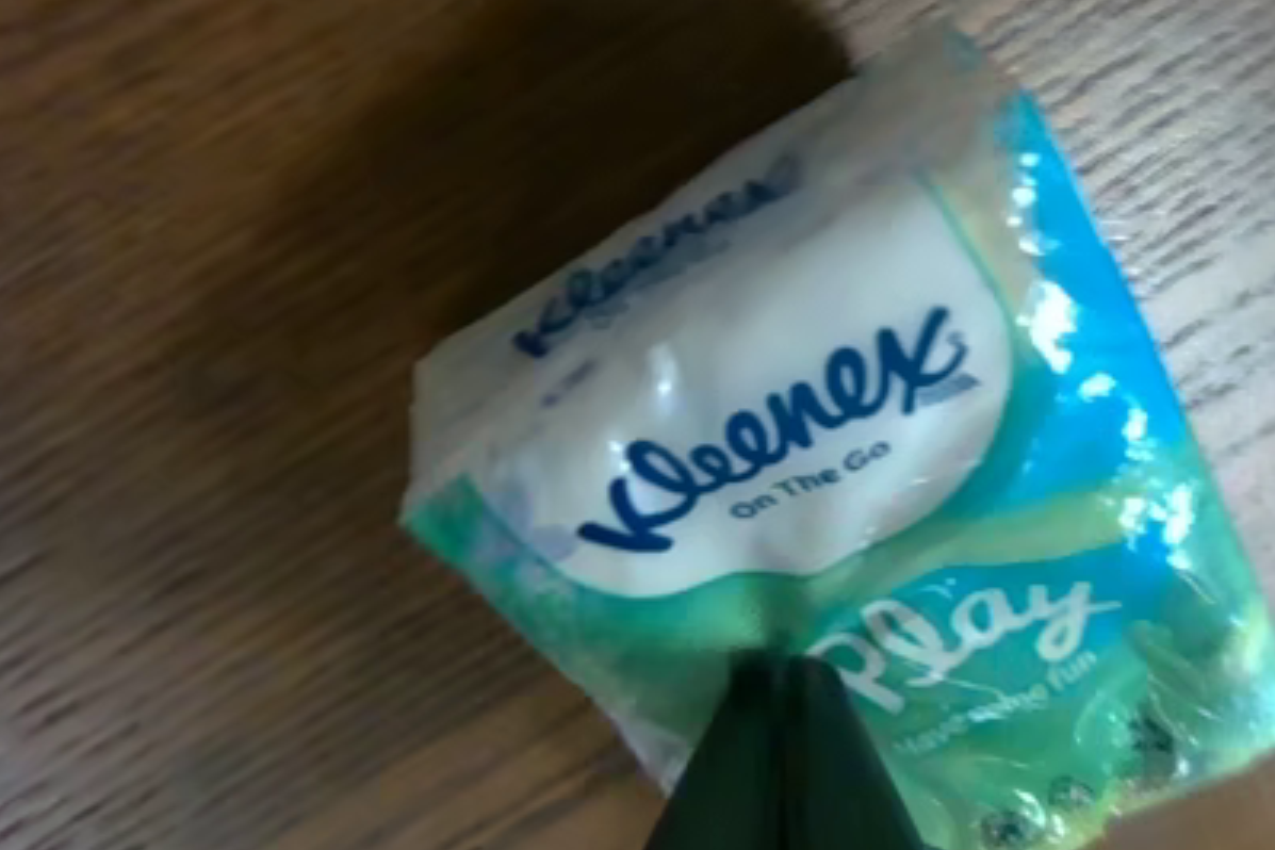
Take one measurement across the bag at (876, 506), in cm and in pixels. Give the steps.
Physical size: about 5.1 cm
Edges: (565, 668), (1158, 361)
Size in the image = sqrt((1158 - 565)^2 + (668 - 361)^2) = 668 px
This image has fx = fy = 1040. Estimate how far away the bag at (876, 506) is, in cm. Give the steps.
Depth = focal length * physical size / size in the image = 1040 * 5.1 / 668 = 7.9 cm
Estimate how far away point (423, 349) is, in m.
0.087
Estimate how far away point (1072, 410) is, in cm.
7.7
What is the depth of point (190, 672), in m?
0.091
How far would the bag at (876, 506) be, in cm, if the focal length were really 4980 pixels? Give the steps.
Depth = focal length * physical size / size in the image = 4980 * 5.1 / 668 = 38.0 cm
